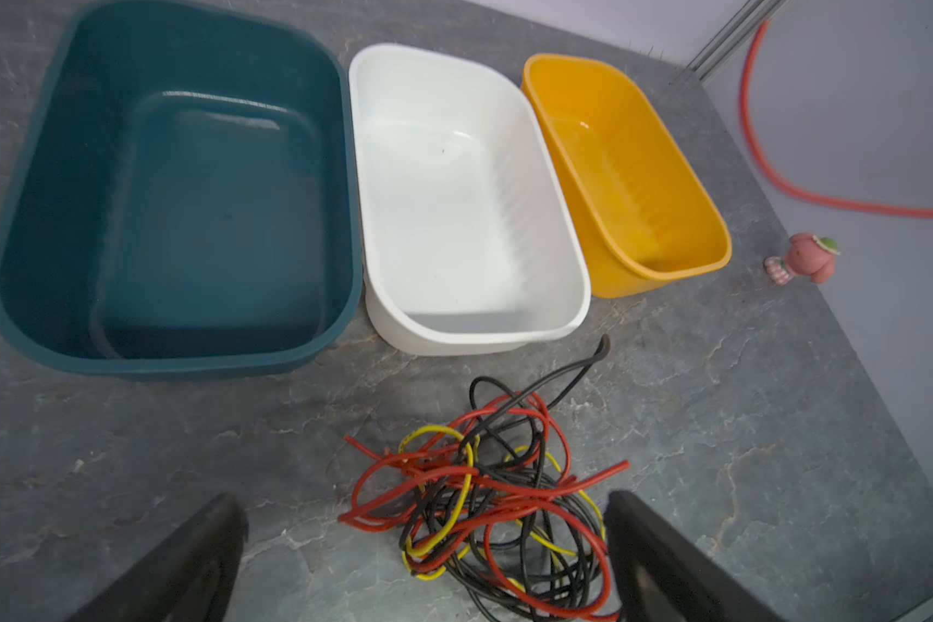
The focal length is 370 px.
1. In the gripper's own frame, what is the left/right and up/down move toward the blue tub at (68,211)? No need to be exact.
left: 0.19 m, up: 0.04 m
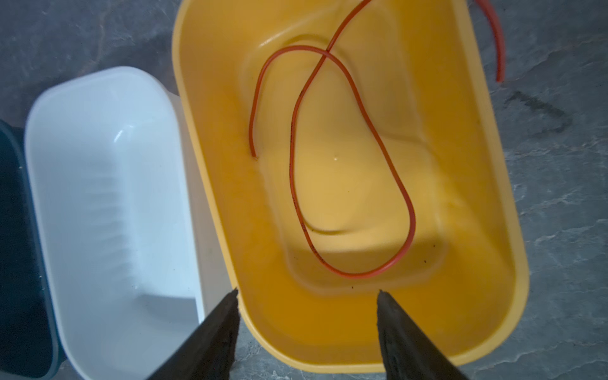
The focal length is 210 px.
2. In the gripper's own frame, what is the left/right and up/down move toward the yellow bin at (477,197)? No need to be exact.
right: 0.10 m, up: 0.03 m
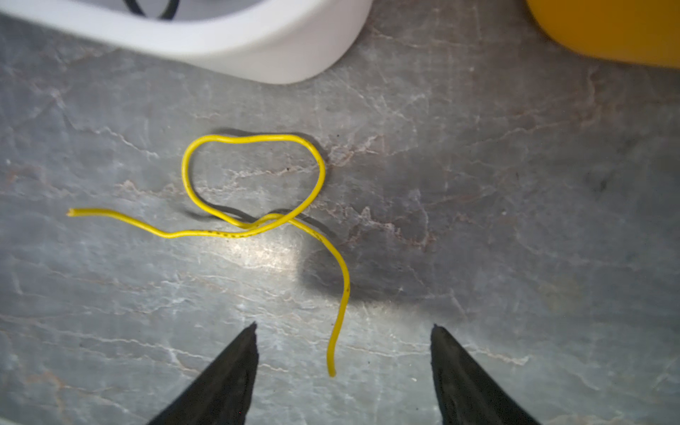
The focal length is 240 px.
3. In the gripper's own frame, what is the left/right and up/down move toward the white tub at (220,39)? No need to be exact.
left: 0.02 m, up: 0.09 m
